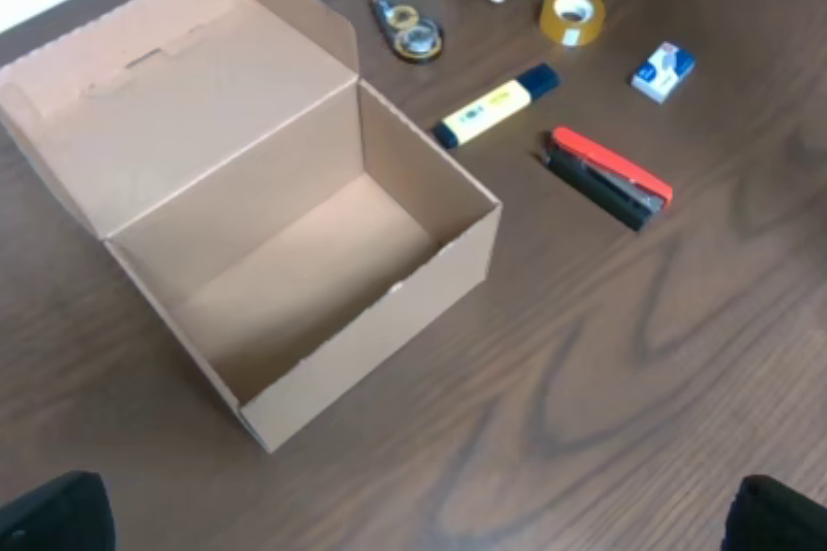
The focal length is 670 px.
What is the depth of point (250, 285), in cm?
48.1
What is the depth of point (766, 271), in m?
0.493
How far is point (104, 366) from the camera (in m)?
0.452
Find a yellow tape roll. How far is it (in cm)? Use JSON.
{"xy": [570, 7], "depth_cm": 59.5}
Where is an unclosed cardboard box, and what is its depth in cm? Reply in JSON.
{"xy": [291, 221], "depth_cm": 50.3}
